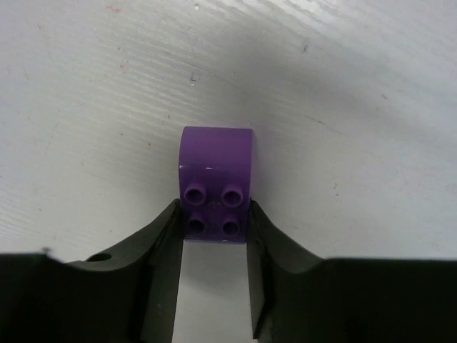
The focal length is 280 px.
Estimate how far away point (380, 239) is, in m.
0.154
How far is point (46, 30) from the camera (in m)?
0.113
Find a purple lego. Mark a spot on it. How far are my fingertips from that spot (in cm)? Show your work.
Where the fingertips would meet: pixel (216, 207), depth ≈ 14.9 cm
Purple lego: pixel (215, 153), depth ≈ 12.0 cm
Forward = object depth − fingertip depth = 12.0 − 14.9 = -2.9 cm
Right of the fingertips ≈ 0.1 cm
Down from the fingertips ≈ -2.6 cm
Total distance = √(forward² + right² + down²) = √((-2.9)² + 0.1² + (-2.6)²) = 3.9 cm
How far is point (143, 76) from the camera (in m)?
0.120
